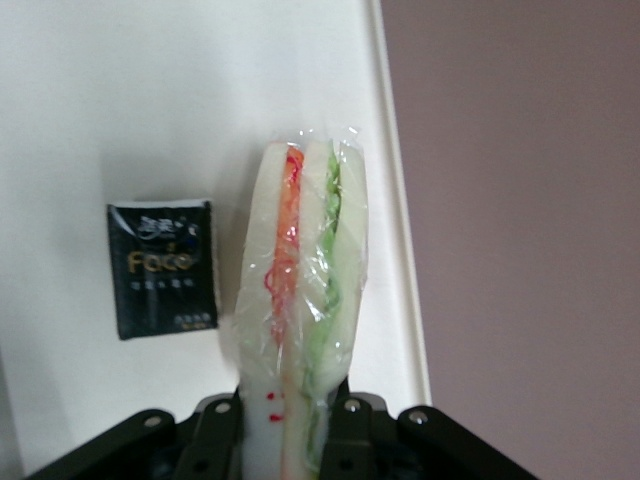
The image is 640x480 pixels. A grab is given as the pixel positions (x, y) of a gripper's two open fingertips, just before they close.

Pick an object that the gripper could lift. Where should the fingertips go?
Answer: [[102, 270], [238, 259]]

